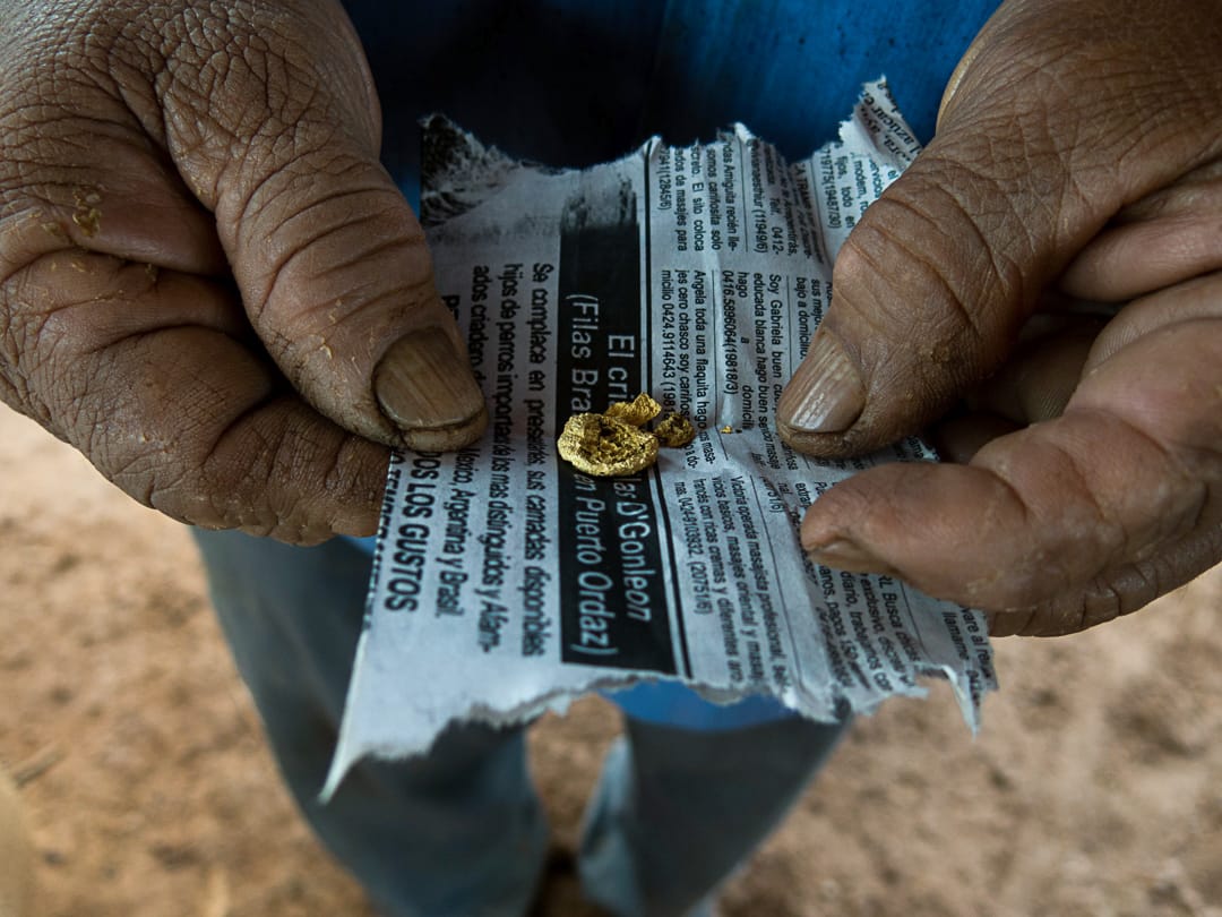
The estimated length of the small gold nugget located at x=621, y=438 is 1.9 centimeters.
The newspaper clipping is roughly 8.5 centimeters across.
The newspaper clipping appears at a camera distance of 21.7 centimeters.
